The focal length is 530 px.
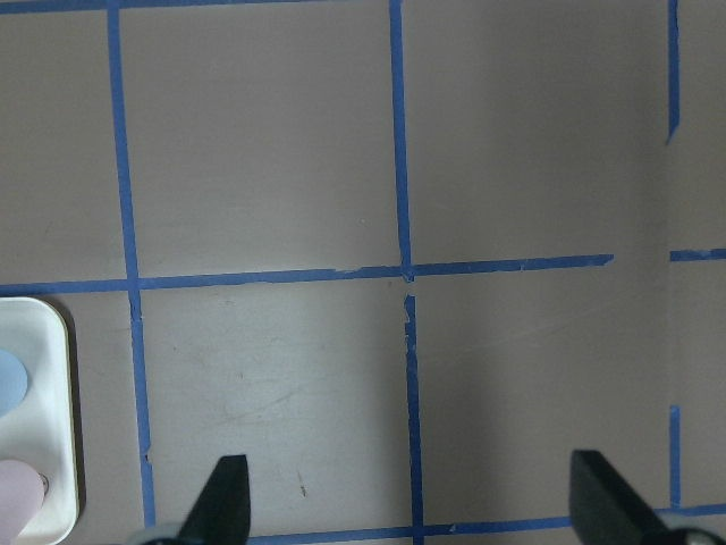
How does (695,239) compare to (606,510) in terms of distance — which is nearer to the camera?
(606,510)

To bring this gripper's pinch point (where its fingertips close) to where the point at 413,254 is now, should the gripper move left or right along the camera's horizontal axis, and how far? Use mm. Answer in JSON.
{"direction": "right", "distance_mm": 30}

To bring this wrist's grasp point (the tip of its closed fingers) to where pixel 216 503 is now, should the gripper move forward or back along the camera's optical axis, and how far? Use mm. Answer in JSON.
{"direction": "back", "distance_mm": 40}

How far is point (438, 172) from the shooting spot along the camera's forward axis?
0.462 meters

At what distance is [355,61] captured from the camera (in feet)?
1.488

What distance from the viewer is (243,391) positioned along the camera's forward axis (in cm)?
47.0

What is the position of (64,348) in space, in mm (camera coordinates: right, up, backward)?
(-262, -64, -456)

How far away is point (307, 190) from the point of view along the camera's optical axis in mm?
460

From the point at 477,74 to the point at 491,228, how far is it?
0.135 metres

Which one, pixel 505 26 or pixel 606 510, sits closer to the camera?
pixel 606 510

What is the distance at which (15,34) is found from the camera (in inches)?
17.43

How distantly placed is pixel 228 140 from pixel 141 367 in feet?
0.702

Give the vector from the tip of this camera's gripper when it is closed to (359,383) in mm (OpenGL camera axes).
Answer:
(-19, -40, -313)

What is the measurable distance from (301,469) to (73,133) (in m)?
0.355

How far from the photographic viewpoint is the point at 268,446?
1.555 feet

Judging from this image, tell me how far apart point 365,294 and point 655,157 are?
0.936 ft

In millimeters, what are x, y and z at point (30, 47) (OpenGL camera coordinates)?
(-285, 193, -444)

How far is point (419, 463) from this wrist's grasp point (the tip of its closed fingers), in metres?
0.341

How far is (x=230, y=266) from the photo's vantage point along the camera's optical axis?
1.516ft

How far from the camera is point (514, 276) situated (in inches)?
18.54

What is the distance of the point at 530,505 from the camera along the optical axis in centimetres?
48.6

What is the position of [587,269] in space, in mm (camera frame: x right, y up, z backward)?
(198, 4, -473)

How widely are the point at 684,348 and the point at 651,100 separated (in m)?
0.225

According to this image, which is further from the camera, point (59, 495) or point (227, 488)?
point (59, 495)

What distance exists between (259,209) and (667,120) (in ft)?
1.213
